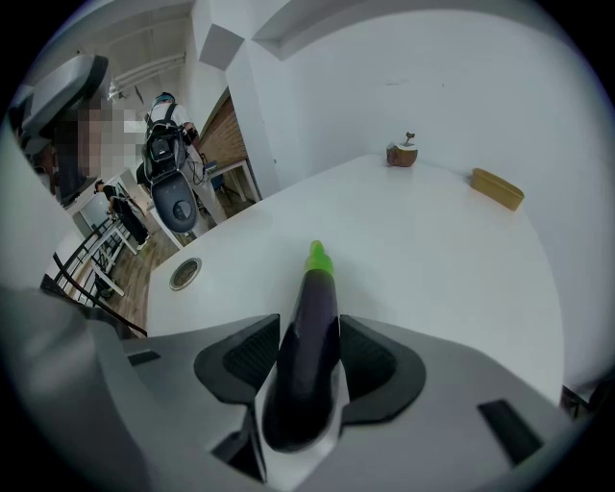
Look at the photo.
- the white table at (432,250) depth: 164 mm.
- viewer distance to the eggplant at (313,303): 110 mm.
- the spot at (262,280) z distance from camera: 173 mm.
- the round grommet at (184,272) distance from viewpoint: 197 mm.
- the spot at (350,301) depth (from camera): 139 mm.
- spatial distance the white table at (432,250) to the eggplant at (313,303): 179 mm.
